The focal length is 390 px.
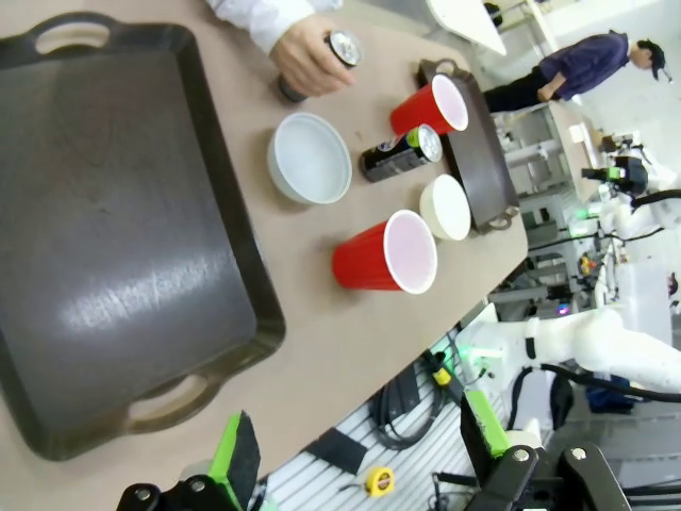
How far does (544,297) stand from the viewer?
95.40 inches

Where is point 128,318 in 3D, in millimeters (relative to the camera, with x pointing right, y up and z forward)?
(-193, -52, 314)

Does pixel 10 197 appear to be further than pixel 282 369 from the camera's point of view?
No

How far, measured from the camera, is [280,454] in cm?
39.9

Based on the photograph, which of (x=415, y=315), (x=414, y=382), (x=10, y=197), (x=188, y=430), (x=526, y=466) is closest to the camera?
(x=526, y=466)

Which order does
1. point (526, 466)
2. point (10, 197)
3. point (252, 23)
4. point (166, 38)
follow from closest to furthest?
1. point (526, 466)
2. point (10, 197)
3. point (166, 38)
4. point (252, 23)

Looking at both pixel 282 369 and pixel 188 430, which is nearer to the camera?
pixel 188 430

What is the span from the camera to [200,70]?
374mm

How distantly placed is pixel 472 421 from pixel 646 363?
852 millimetres

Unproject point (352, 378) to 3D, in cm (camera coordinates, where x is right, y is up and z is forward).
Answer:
(1.7, -15.2, 48.8)

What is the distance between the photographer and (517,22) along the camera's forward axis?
103.38 inches

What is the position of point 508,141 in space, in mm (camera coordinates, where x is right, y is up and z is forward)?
(1256, 900, 2608)

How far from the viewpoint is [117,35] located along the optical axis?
316mm

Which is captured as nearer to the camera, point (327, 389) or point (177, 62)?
point (177, 62)

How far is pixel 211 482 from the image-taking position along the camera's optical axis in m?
0.09

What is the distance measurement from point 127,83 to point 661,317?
8.145 feet

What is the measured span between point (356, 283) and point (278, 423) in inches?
7.56

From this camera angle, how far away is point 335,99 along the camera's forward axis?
1.804 feet

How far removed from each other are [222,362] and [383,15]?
237.3cm

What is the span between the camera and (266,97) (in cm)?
46.1

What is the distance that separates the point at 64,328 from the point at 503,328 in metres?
0.95

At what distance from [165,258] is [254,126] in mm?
200

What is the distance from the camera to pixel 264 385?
0.40 m
